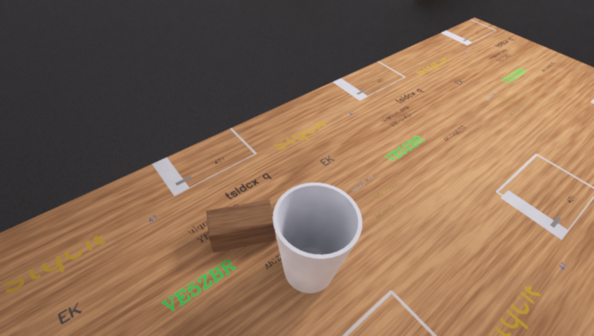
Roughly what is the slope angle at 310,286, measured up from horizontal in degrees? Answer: 83 degrees
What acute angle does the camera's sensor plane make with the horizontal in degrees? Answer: 42 degrees
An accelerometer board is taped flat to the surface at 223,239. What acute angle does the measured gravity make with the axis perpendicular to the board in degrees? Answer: 90 degrees
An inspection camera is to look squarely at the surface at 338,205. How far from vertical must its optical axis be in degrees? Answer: 83 degrees
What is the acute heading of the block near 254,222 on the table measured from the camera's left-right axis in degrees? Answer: 14 degrees
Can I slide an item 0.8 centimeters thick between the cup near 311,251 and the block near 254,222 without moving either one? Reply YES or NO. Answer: YES
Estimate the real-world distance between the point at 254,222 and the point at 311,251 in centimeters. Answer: 6.4 centimeters
